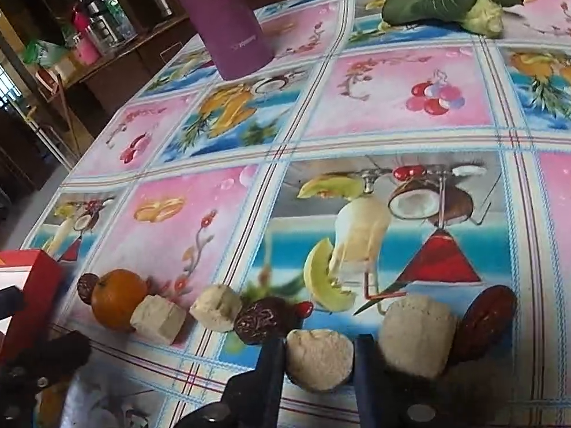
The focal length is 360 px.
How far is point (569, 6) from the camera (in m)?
0.235
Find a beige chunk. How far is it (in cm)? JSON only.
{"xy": [417, 329], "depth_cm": 11.1}
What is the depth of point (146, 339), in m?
0.176
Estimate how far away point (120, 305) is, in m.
0.166
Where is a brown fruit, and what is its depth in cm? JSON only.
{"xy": [119, 290], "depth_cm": 16.8}
